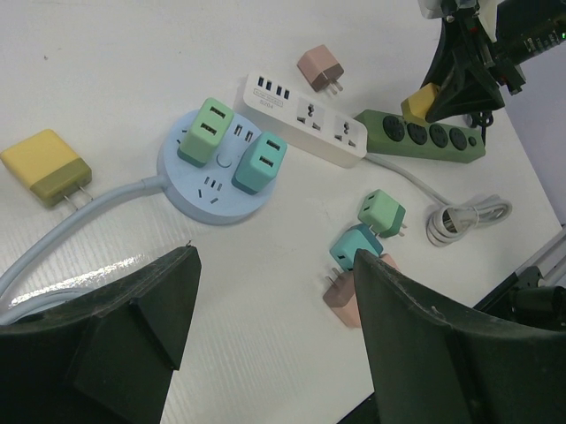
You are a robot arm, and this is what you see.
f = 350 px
To swap the round blue hub at (213, 189) and the white power strip at (305, 119), which way should someone at the camera slide the round blue hub at (213, 189), right or left? right
Reading the picture like a line of English text, which of the white power strip at (305, 119) or the round blue hub at (213, 189) would you reach first? the round blue hub
